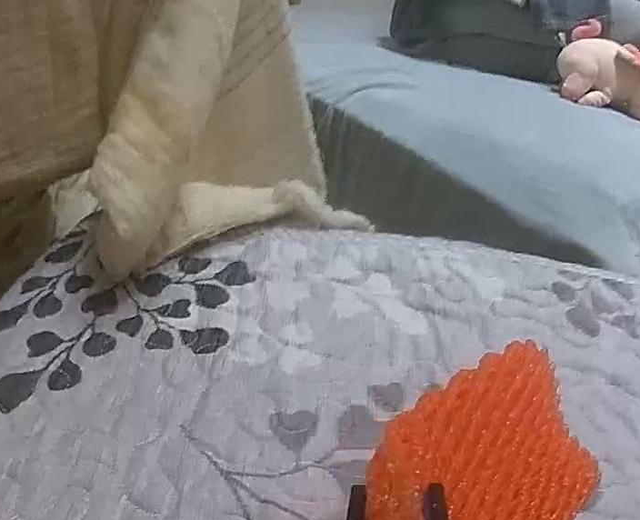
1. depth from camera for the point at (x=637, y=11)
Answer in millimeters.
1084 mm.
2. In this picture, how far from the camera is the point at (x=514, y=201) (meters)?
0.61 m.
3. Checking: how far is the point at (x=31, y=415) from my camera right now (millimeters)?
224 mm.
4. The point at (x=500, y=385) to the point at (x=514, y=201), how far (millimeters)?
493 mm.
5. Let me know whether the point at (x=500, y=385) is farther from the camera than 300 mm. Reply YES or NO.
NO.
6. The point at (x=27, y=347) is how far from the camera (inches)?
10 in.
